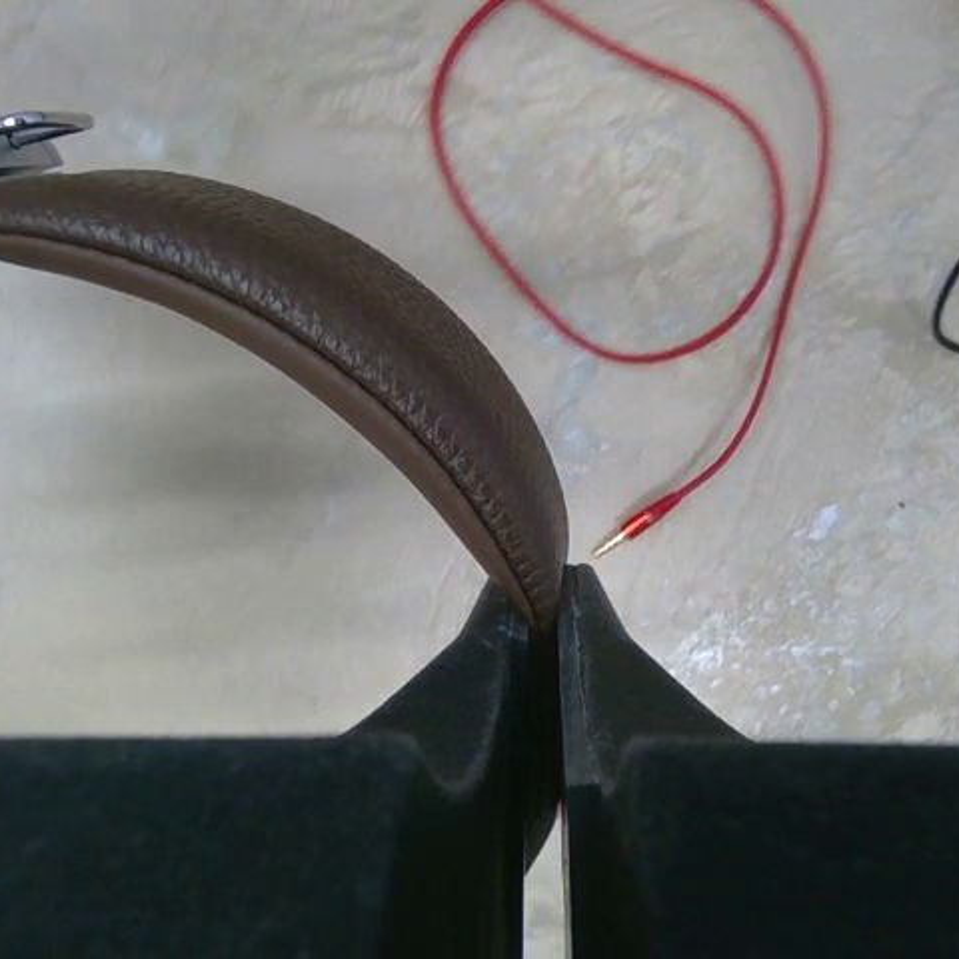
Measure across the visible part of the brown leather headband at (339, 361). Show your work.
Physical size ≈ 7.9 cm
Edge pixels: (57, 176), (565, 510)
Apparent size = √((565 − 57)² + (510 − 176)²) = 608 px
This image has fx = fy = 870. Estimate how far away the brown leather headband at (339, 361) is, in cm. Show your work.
Distance from the camera = focal length × physical size / apparent size = 870 × 7.9 / 608 = 11.3 cm
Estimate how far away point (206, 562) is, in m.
0.313
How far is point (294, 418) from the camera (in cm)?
30.8
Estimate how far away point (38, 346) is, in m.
0.293
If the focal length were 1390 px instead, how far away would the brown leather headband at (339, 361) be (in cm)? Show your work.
Distance from the camera = focal length × physical size / apparent size = 1390 × 7.9 / 608 = 18.1 cm
